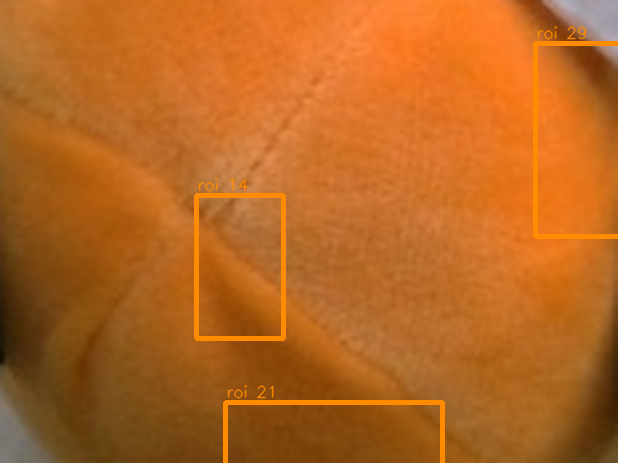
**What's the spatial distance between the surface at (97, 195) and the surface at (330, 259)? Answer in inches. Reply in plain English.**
Close to 0.9 in.

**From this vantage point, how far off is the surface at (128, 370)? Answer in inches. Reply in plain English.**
It's roughly 3.2 in from the lens.

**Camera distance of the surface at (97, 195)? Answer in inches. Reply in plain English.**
Depth: 3.1 in.

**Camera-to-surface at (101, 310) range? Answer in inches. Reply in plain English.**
About 3.2 in from the camera.

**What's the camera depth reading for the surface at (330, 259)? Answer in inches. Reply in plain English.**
The surface at (330, 259) sits about 3.1 in away.

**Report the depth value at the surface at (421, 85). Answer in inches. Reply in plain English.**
The camera is 3.1 in from the surface at (421, 85).

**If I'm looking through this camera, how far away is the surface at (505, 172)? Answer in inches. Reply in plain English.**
Roughly 3.2 in.

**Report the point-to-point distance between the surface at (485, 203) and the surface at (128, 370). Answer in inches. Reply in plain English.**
Roughly 1.4 in in a straight line.

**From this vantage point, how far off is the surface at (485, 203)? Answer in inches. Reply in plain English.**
3.2 in.

